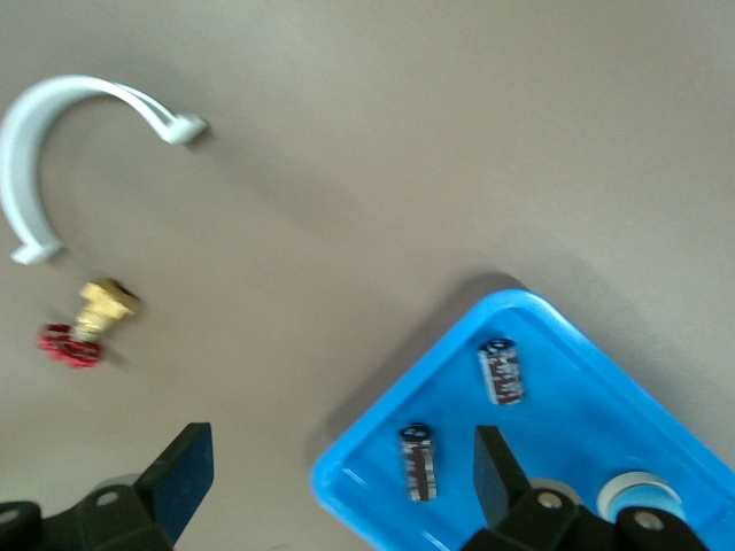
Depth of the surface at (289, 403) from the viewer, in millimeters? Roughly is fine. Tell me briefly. Roughly 406mm from the viewpoint.
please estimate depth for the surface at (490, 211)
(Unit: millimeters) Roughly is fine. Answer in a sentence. The camera is 347mm from the surface at (490, 211).
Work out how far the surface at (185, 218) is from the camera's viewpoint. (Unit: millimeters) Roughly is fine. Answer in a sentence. It's roughly 372mm from the lens.
